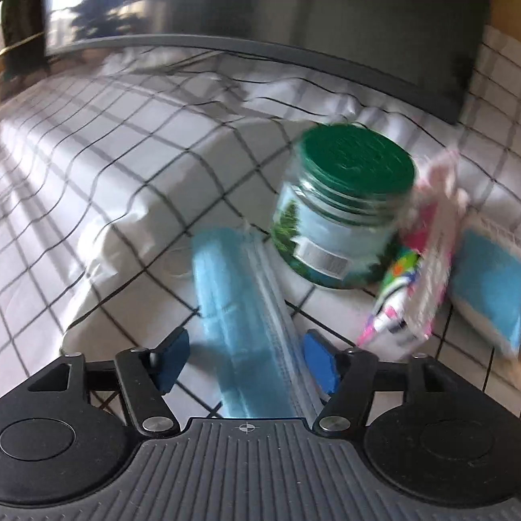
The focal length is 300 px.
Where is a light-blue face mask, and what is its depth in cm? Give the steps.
Position in the image: (252, 342)
Edge pixels: (205, 340), (290, 319)
Size in pixels = √((290 − 205)² + (340 − 319)²) = 88 px
Real size ≈ 4.9 cm
Distance = focal length × real size / size in pixels = 300 × 4.9 / 88 = 16.7 cm
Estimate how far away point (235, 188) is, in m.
0.220
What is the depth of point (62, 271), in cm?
18.6
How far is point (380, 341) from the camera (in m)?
0.131
